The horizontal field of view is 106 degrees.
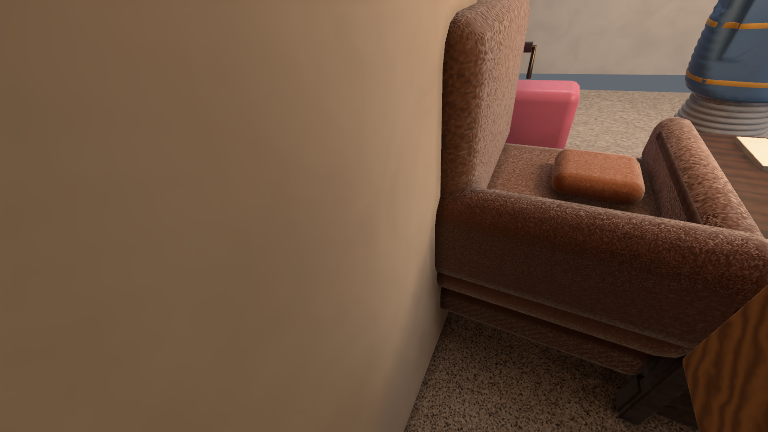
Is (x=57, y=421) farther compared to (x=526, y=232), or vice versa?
(x=526, y=232)

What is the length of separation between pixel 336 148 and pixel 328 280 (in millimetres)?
182

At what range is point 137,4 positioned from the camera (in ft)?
0.54

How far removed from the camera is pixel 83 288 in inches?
6.75

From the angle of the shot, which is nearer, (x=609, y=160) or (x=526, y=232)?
(x=526, y=232)

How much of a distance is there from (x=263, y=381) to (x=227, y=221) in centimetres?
20.3

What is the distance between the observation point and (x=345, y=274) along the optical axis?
17.64 inches

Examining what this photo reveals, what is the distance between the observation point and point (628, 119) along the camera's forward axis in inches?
115.22

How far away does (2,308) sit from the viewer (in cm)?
14.5

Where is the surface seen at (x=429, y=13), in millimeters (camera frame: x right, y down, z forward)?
(81, -359, 516)

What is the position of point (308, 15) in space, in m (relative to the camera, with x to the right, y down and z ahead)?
(-0.072, -0.190, 0.276)

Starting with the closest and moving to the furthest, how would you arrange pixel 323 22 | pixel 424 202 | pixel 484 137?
pixel 323 22 → pixel 424 202 → pixel 484 137

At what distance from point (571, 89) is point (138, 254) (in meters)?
1.81

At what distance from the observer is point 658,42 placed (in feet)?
11.96

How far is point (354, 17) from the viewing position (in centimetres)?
33.7

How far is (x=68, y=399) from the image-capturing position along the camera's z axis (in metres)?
0.18

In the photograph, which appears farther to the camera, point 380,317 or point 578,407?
point 578,407

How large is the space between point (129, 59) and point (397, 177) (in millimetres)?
415

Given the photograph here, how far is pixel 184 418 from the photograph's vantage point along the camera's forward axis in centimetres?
25.1

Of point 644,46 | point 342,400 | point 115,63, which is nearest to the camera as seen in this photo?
point 115,63

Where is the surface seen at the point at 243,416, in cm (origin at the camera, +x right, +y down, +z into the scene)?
(-15.2, 21.7, 31.5)

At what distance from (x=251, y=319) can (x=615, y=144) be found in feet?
10.66

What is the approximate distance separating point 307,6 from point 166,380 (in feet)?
1.13
